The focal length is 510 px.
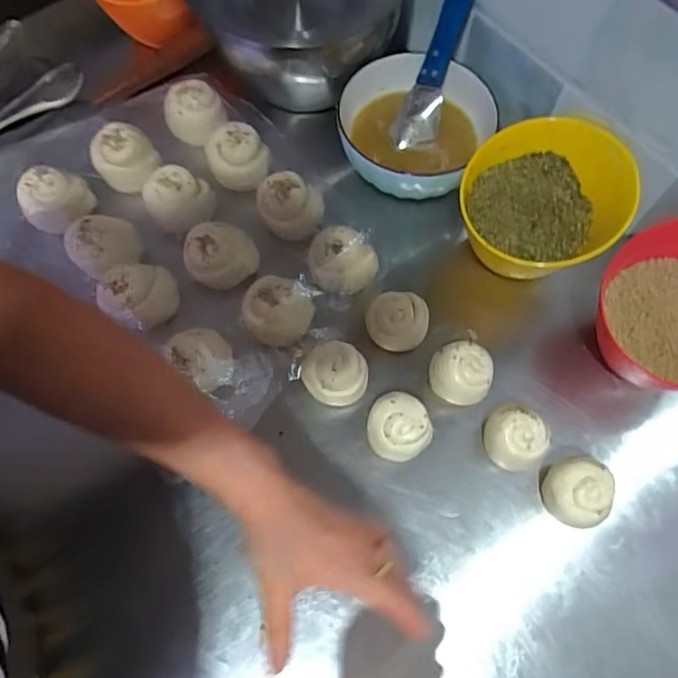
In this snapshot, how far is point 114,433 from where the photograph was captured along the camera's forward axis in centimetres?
35.7

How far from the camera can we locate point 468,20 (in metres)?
0.631

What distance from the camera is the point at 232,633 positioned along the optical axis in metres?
0.443

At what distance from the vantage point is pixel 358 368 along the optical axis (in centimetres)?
49.8

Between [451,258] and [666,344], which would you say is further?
[451,258]

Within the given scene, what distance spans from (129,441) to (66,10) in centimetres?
71.1

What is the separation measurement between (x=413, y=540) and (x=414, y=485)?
2.08 inches

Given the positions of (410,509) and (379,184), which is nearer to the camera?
(410,509)

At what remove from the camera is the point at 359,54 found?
0.606m

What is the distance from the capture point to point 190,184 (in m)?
0.581

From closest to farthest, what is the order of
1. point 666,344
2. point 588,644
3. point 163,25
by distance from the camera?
point 588,644, point 666,344, point 163,25

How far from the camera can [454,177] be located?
1.808 feet

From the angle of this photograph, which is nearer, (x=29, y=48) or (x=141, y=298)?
(x=141, y=298)

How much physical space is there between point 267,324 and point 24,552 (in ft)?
1.063

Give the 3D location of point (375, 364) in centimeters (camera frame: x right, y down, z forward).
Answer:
(3.9, 2.8, 54.4)

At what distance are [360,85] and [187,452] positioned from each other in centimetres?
48.4

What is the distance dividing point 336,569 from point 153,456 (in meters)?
0.151

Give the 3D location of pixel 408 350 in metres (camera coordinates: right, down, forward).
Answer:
(0.075, 0.013, 0.543)

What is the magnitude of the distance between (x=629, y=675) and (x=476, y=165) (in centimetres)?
50.6

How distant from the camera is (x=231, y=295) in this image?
22.03 inches

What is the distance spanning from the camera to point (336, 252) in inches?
21.10

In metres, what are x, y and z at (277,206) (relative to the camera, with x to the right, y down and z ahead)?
(-0.065, -0.143, 0.563)

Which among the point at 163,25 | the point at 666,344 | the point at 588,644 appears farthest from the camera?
the point at 163,25
